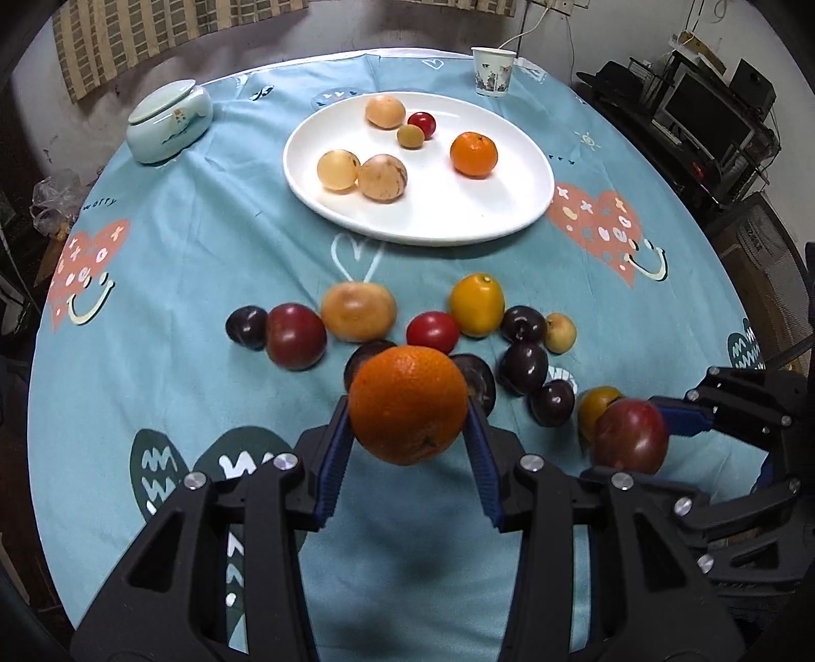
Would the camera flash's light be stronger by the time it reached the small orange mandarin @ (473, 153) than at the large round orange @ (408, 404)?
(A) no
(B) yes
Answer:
A
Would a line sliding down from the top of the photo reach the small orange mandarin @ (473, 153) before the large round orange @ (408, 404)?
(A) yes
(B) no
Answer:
A
